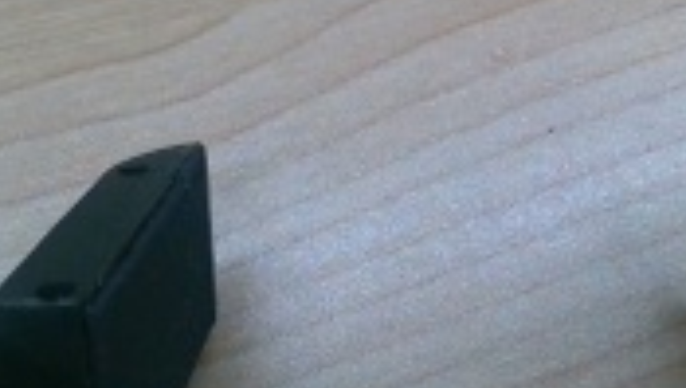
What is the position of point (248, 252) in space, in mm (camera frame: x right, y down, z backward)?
(-12, 8, -114)

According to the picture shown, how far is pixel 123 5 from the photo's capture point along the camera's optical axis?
0.438ft

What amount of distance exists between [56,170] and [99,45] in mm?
22

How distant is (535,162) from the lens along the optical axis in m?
0.119

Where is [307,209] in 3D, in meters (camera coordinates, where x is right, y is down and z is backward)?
(-0.005, 0.002, -0.117)

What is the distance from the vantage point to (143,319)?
7.4cm

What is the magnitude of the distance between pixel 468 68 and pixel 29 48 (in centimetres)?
6.6

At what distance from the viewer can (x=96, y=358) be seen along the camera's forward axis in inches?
2.57

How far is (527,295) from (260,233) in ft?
0.119

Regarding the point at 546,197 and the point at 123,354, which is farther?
the point at 546,197

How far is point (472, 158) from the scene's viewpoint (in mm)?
120

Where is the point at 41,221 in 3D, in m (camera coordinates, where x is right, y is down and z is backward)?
(-0.040, 0.004, -0.117)

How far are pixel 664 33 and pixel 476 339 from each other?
0.191 ft

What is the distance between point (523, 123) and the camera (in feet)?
0.400

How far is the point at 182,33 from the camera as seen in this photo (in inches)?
5.16

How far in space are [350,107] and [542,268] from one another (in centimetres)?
3.6

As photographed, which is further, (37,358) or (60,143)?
(60,143)

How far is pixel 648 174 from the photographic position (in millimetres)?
118

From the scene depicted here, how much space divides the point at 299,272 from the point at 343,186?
0.014 metres

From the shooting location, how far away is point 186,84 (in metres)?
0.126

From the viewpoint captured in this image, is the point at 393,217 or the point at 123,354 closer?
the point at 123,354
